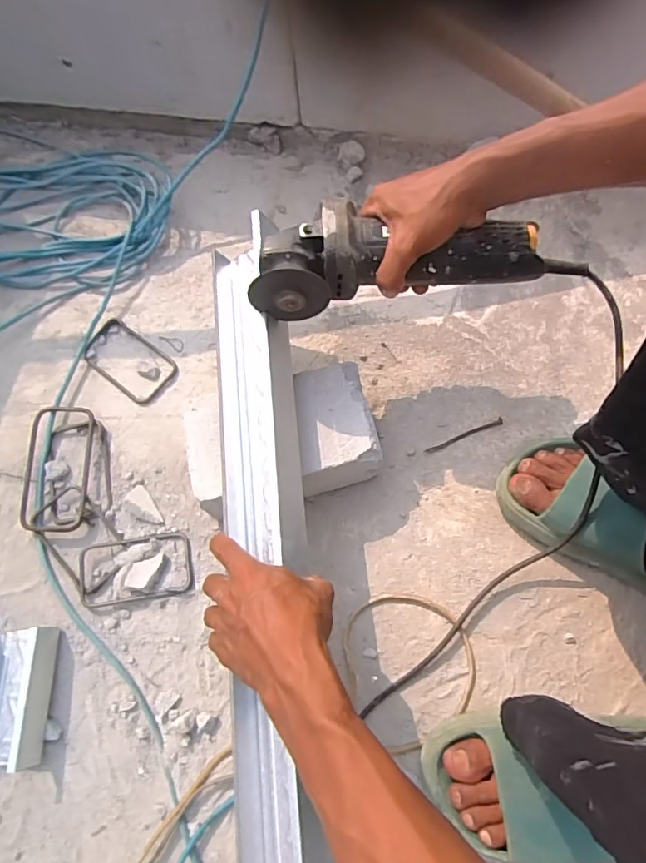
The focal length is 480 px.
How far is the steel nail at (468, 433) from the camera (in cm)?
57.0
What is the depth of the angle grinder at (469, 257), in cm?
46.0
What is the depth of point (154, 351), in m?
0.613
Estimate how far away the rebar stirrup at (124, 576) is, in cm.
53.5
